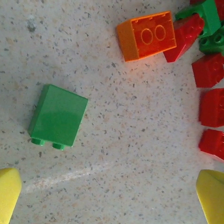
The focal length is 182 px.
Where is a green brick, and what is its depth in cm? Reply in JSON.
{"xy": [58, 115], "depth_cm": 12.8}
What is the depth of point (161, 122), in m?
0.202
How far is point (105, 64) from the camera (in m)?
0.159
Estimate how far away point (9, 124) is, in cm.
12.7
